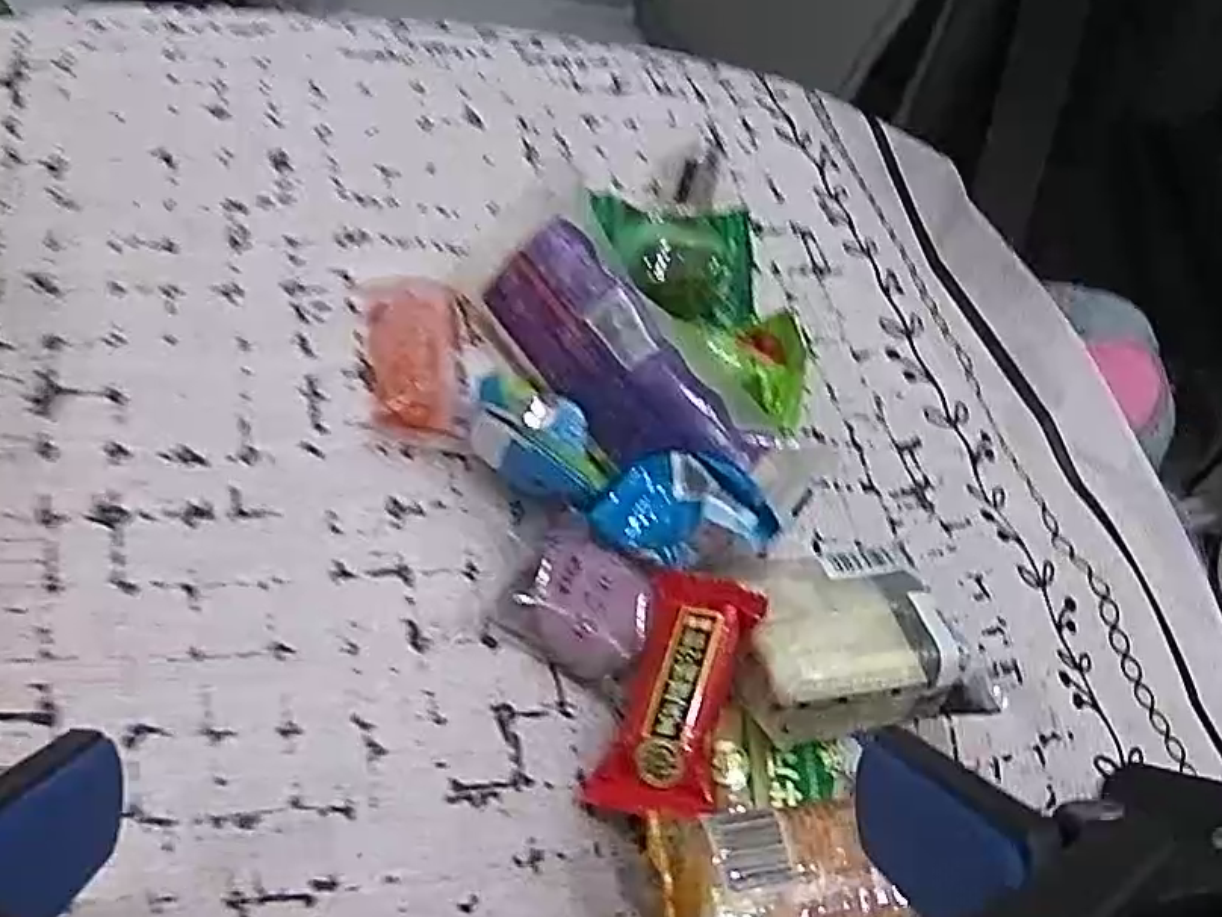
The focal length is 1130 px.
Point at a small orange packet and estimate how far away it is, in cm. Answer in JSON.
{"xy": [419, 356], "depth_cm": 33.7}
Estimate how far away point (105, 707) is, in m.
0.265
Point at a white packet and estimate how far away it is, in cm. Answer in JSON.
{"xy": [855, 651], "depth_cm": 29.5}
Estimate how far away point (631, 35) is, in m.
1.519
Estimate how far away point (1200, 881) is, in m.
0.076
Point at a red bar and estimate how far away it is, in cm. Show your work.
Position in the image: (681, 689)
Edges: (642, 819), (706, 576)
Size in pixels = √((706 - 642)² + (819 - 576)²) = 251 px
Physical size ≈ 6.9 cm
Depth = focal length · physical size / size in pixels = 1130 · 6.9 / 251 = 31.1 cm
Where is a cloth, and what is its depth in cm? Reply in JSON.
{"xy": [204, 310], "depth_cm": 34.9}
